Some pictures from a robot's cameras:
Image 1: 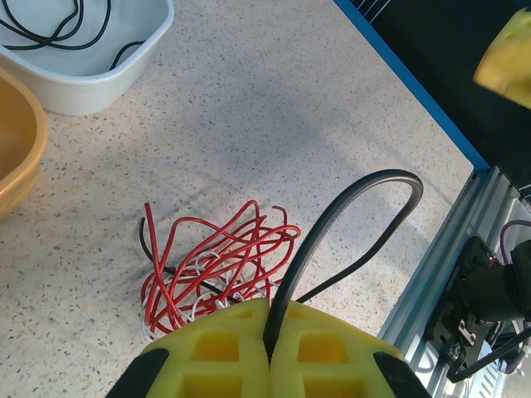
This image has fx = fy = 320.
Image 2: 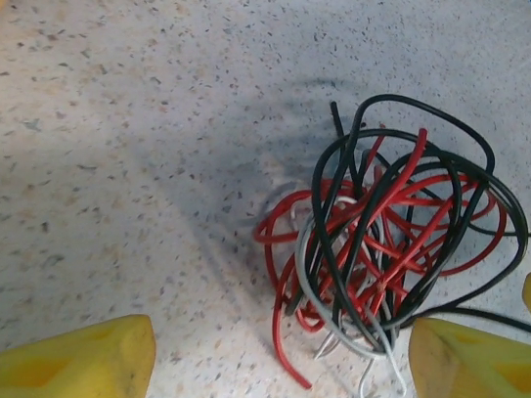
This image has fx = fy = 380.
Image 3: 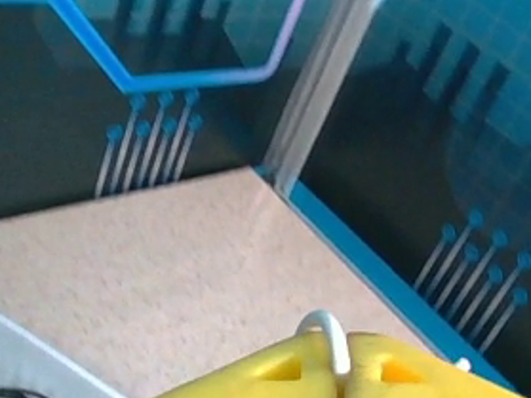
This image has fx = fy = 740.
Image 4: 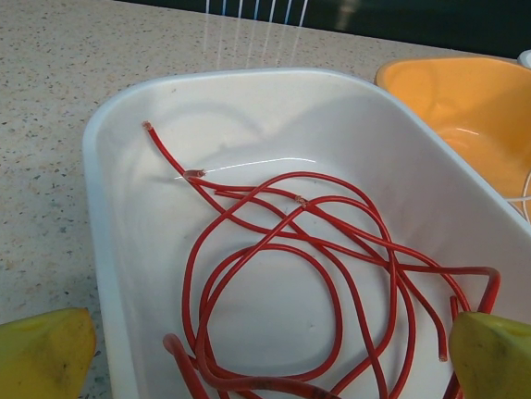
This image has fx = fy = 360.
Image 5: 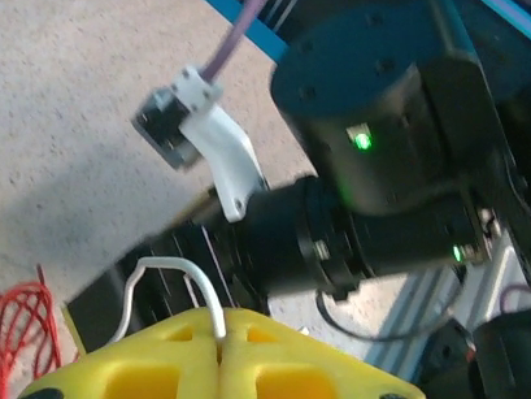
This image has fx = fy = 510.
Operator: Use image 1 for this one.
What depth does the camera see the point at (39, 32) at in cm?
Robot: 29.8
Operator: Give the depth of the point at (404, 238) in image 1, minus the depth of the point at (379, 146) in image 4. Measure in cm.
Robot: 20.4
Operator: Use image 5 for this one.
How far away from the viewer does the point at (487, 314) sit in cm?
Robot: 59.3
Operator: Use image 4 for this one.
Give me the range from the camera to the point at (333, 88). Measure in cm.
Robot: 21.2
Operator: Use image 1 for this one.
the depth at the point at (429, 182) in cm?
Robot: 49.0
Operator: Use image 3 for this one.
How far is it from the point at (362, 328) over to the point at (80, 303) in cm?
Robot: 30.5
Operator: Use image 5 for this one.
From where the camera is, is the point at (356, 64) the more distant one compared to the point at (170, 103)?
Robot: No
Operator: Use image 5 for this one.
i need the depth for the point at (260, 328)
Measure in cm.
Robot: 8.5
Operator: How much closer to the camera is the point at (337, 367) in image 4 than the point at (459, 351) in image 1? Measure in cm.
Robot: 20.1
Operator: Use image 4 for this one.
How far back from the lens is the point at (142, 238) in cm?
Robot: 17.7
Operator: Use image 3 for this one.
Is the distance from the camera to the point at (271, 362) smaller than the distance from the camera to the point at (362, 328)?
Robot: Yes
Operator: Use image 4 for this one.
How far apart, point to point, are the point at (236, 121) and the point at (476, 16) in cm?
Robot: 40.7
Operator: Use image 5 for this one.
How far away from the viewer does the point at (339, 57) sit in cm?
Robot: 18.1
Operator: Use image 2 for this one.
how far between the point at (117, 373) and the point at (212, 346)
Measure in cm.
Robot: 8.2
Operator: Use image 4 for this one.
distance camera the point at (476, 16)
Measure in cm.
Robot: 44.4
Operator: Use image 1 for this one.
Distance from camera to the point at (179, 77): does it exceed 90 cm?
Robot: No
